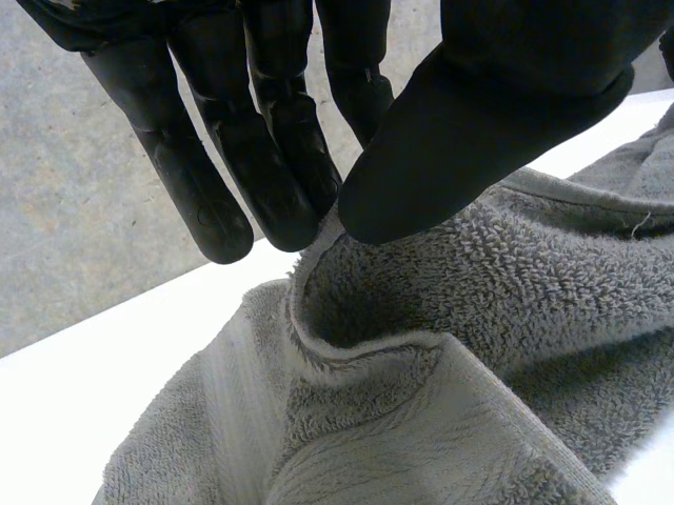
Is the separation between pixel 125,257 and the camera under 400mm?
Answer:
No
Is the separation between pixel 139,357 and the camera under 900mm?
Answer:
Yes
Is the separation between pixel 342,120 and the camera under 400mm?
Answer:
No
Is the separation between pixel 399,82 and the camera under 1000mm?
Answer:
Yes
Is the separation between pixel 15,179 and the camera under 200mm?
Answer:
No
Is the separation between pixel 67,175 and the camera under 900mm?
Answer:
Yes
